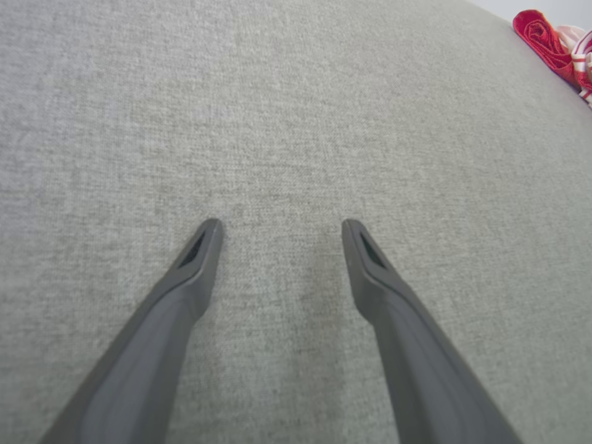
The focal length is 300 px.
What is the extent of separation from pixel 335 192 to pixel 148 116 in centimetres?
7.2

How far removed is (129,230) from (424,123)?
14.8 cm

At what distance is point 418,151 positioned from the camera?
0.487 ft

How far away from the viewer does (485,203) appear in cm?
15.5

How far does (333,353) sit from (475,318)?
67mm

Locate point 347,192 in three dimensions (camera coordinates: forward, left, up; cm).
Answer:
(12.0, -2.0, 1.2)

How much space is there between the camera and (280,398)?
8.6 centimetres

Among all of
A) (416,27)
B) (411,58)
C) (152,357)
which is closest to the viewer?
(152,357)

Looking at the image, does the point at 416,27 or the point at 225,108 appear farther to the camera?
the point at 416,27

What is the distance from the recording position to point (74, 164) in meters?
0.080

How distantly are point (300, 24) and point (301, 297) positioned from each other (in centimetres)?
13.9

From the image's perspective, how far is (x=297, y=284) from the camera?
3.86 inches

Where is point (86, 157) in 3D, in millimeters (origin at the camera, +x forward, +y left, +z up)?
(82, 62, 19)

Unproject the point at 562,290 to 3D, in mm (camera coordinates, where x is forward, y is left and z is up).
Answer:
(157, -133, -34)

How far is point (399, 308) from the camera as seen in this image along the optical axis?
73 mm

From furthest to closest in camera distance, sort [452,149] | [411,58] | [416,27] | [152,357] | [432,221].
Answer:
[416,27], [411,58], [452,149], [432,221], [152,357]

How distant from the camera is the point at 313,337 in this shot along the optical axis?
0.311ft

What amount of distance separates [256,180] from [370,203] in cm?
4.8

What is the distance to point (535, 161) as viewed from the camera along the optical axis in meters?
0.193

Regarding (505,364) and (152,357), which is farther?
(505,364)

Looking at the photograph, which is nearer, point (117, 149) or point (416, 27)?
point (117, 149)

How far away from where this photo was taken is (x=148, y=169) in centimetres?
8.9
